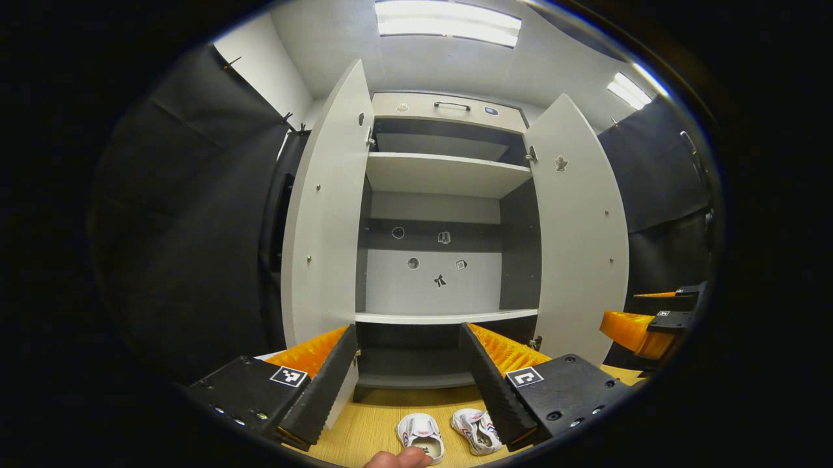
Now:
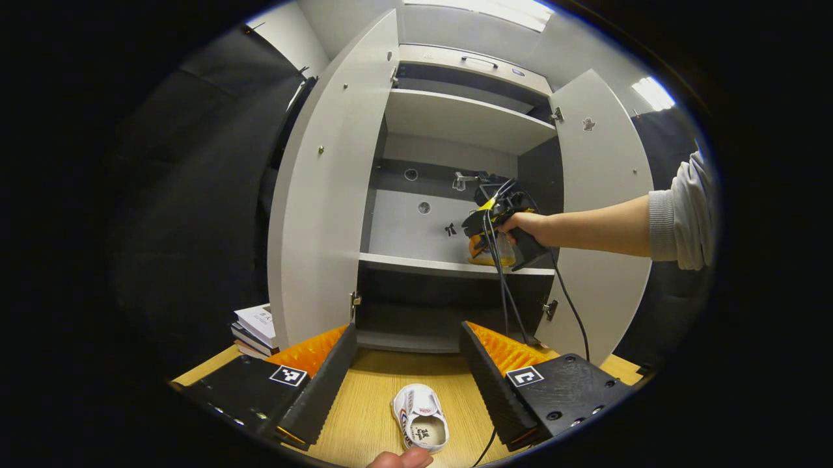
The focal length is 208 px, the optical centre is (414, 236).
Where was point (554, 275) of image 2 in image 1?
[537, 315]
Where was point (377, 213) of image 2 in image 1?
[370, 273]
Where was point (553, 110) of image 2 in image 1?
[527, 150]
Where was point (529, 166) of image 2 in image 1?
[509, 210]
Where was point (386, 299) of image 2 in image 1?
[385, 347]
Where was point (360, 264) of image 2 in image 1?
[357, 322]
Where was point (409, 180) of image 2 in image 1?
[396, 238]
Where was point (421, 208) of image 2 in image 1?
[410, 264]
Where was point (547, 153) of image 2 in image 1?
[525, 196]
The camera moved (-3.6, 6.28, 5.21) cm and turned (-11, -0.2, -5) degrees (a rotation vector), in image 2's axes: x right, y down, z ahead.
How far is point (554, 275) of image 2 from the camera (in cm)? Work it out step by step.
Match in image 1: (537, 315)
Lens distortion: too large to triangulate
Depth by eye ≈ 40.1 cm
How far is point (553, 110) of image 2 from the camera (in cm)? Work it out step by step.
Match in image 1: (527, 150)
Lens distortion: too large to triangulate
Depth by eye ≈ 38.9 cm
